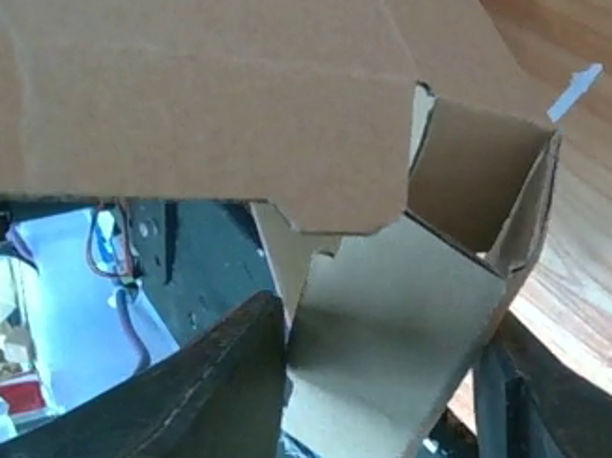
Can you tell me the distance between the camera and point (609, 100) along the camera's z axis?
0.553 feet

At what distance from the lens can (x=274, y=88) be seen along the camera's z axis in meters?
0.09

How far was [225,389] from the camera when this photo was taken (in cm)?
10.2

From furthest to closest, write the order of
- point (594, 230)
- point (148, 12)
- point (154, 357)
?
1. point (154, 357)
2. point (594, 230)
3. point (148, 12)

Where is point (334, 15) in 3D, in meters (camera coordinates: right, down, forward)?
(0.004, -0.027, 0.103)

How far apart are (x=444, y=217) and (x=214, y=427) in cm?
4.6

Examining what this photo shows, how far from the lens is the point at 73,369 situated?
0.77 meters

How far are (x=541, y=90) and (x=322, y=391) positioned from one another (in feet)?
0.30

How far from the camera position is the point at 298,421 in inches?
5.83

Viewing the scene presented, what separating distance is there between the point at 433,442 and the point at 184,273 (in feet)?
0.67

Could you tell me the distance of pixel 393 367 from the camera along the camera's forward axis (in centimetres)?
13.0

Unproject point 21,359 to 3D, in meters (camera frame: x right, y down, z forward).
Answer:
(-0.326, 0.152, 0.986)

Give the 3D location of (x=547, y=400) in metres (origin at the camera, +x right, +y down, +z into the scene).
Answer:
(0.028, 0.020, 0.089)

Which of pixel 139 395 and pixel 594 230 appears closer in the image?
pixel 139 395

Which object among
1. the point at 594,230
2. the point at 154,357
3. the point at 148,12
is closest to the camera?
the point at 148,12

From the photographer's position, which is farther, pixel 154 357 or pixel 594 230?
pixel 154 357

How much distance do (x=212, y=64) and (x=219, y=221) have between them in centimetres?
29.5

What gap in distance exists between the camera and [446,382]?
0.13 metres

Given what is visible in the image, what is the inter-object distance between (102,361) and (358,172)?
0.60m

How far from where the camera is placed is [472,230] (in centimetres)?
12.0

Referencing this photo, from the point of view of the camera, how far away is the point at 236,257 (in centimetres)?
37.4
